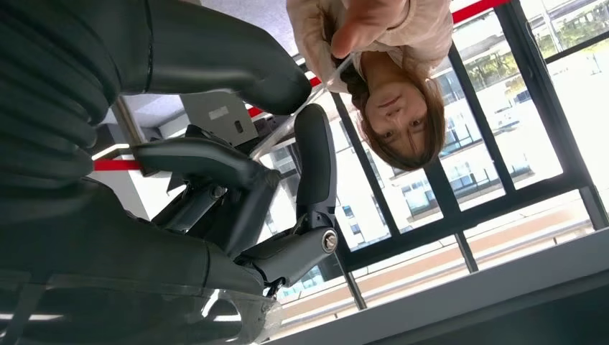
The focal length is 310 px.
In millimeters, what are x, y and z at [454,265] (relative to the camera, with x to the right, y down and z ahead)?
(1561, 917, 3174)

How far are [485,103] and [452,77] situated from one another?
40.6cm

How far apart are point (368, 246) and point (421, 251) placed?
0.552m

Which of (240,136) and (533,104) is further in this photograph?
(533,104)

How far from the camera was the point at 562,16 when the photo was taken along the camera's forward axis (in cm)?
281.4

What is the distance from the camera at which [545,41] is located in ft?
9.391

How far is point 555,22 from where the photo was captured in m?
2.831

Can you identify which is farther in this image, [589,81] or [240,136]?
[589,81]

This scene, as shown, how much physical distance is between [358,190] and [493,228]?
1.391 metres

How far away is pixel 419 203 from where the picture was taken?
10.649ft

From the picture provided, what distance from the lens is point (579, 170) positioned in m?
2.826

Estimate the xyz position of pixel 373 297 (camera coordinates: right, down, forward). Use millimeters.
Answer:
(761, 1320, 3380)

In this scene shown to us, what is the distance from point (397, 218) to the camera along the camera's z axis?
3.299 m

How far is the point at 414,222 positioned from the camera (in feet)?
10.687

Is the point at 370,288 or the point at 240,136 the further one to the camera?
the point at 370,288

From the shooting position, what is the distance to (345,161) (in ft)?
11.174

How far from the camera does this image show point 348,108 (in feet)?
11.057

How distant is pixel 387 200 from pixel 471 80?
1466 millimetres

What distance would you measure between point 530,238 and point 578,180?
0.676 metres

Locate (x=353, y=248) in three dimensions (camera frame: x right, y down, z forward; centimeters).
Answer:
(55.5, 79.3, 342.9)

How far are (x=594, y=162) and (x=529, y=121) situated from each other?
0.656 meters
